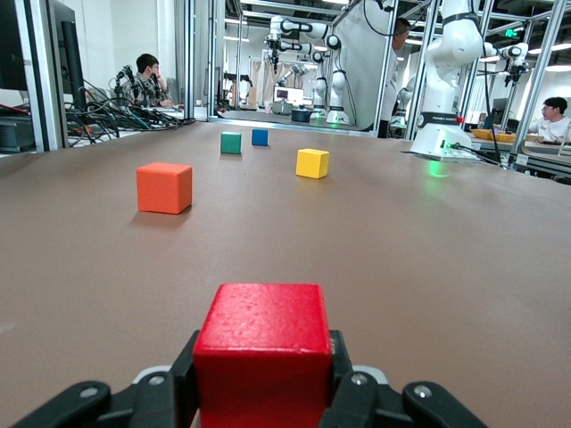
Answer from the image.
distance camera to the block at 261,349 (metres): 0.120
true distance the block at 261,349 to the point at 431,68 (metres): 1.277
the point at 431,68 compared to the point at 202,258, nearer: point at 202,258
